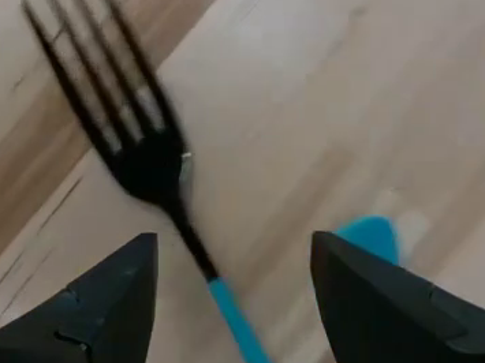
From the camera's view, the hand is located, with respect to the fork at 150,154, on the right.
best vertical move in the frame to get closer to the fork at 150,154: up
